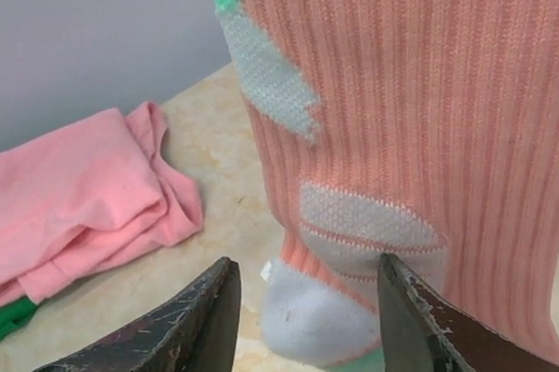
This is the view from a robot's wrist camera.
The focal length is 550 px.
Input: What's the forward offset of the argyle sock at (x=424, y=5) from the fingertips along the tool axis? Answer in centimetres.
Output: 2.1 cm
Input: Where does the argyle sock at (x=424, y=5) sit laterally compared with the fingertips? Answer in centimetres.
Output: right: 2.5 cm
